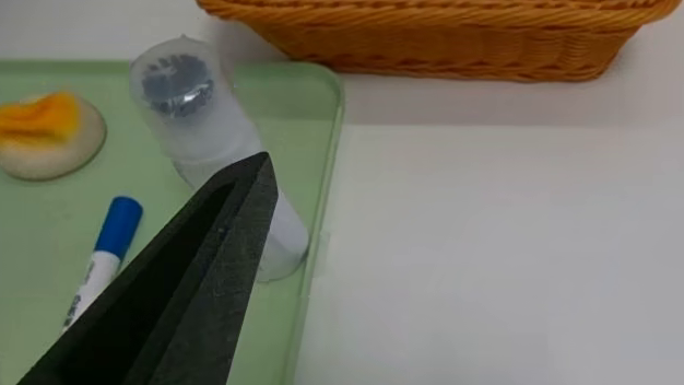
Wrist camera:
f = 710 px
camera depth of the spot at pixel <257, 26> ... 18 in.
camera depth of the spot at pixel <639, 199> ... 16 in.
distant one of the spot at pixel <261, 85>, the spot at pixel <562, 154> ... The spot at pixel <261, 85>.
the spot at pixel <11, 346> camera distance ... 17 in.
the spot at pixel <131, 321> depth (from camera) ... 4 in.
camera depth of the spot at pixel <278, 318> ... 16 in.
